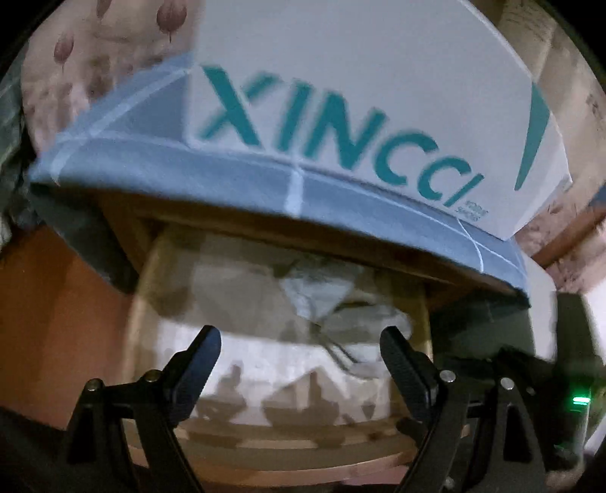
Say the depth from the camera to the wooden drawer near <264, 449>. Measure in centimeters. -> 20.0 cm.
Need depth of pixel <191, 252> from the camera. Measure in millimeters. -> 281 mm.
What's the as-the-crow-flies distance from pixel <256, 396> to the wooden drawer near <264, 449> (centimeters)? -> 7.1 cm.
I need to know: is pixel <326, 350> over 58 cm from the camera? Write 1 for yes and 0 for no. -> 0
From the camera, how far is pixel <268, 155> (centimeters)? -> 7.7 cm.
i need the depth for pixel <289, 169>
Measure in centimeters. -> 8.1 cm.
